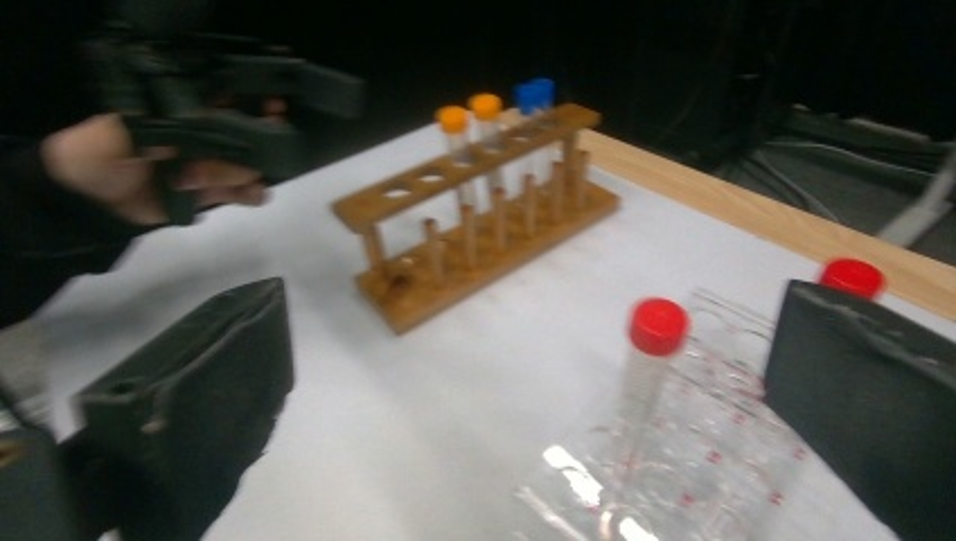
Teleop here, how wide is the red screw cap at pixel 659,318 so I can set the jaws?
The red screw cap at pixel 659,318 has a width of 19 millimetres.

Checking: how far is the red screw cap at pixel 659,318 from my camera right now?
Relative to the camera, the red screw cap at pixel 659,318 sits at a depth of 180 millimetres.

